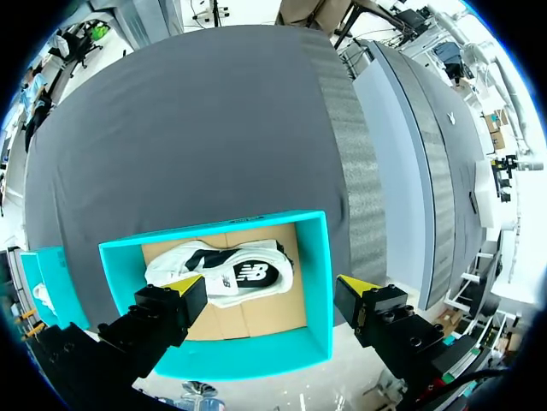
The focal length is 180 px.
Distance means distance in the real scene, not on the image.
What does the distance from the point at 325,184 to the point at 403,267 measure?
2.171 feet

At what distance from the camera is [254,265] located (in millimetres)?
313

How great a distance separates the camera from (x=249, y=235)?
1.185ft

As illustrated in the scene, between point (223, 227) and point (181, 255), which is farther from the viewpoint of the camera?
point (181, 255)

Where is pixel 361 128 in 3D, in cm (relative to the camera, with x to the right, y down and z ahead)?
(24.7, -22.3, 41.6)

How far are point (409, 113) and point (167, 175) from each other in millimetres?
846

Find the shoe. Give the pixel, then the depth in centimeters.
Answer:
(224, 272), 26.2 centimeters

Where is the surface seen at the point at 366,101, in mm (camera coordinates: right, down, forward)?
(480, -552, 707)

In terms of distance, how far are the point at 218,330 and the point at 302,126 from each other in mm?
522

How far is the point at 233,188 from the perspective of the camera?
36.2 centimetres

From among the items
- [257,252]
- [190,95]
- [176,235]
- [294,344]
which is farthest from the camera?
[190,95]

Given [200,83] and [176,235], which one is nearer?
[176,235]

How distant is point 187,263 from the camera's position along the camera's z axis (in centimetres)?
28.2

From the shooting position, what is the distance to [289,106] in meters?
0.38

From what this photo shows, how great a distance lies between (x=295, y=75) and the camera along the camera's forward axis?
38.6 cm

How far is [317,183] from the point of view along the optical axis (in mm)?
390

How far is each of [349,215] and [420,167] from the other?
0.45 m

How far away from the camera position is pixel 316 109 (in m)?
0.39
